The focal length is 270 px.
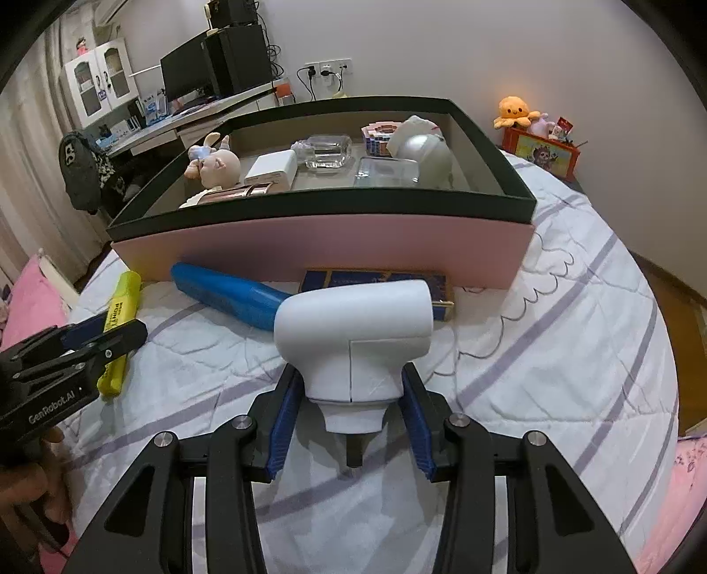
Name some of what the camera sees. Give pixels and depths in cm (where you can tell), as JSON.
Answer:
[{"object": "dark blue flat case", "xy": [346, 278]}, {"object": "pig doll", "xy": [219, 166], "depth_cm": 18.8}, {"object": "pink box", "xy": [318, 247], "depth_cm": 13.6}, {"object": "quilted bed", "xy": [553, 353], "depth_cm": 11.0}, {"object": "white block", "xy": [272, 170], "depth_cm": 20.4}]

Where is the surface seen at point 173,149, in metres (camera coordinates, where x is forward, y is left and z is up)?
(1.496, 1.307, 1.147)

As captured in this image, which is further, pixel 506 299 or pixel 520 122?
pixel 520 122

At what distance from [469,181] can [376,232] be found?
0.135 m

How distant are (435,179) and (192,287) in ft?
0.595

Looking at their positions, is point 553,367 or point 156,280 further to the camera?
point 156,280

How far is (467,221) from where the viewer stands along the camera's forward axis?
11.0cm

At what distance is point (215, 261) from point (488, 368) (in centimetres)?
16.3

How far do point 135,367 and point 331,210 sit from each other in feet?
0.502

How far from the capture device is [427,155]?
0.165m

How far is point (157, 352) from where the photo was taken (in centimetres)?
13.8

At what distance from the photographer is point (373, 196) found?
11.0 cm

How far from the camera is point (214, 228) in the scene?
0.430 ft

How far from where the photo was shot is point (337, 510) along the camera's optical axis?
0.085 m

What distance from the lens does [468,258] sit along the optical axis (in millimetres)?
127

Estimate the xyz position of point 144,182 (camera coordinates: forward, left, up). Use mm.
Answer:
(1275, 1322, 784)

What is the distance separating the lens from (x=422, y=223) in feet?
0.379

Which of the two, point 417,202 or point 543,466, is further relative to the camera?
point 417,202
